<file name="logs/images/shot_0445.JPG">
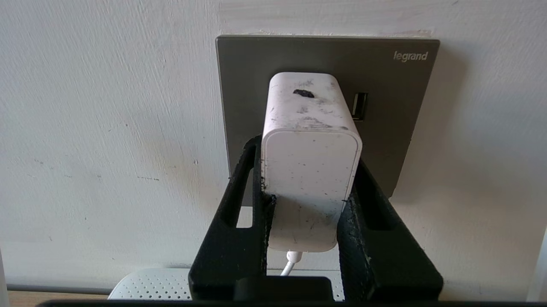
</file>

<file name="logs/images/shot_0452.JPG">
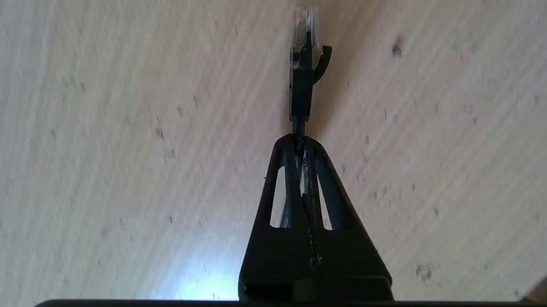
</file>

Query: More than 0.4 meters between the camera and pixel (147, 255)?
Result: No.
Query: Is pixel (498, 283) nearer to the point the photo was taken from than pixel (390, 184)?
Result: No.
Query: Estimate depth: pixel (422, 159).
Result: 0.136 meters.
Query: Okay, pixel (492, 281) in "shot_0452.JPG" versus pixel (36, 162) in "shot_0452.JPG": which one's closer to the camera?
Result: Pixel (36, 162) in "shot_0452.JPG".
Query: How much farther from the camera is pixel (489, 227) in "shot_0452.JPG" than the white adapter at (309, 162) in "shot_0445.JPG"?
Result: 0.063 meters.
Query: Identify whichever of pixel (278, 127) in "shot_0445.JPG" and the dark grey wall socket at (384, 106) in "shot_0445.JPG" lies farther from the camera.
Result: The dark grey wall socket at (384, 106) in "shot_0445.JPG".
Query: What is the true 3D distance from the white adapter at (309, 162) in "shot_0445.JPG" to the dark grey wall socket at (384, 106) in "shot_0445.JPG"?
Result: 0.063 meters.
